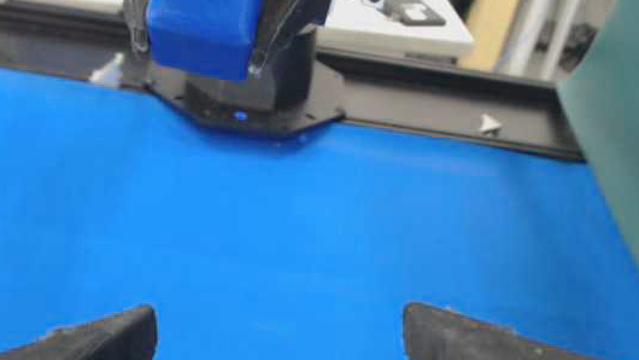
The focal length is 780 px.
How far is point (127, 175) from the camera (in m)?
0.65
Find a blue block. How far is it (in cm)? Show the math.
Location: (201, 24)
Edges: (147, 11), (255, 33)
Span in the image = √((255 - 147)² + (33 - 11)²) = 110 px
Actual span ≈ 3.9 cm
Distance = focal length · actual span / span in the image = 780 · 3.9 / 110 = 27.7 cm
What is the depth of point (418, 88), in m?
0.87
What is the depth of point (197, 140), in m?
0.72
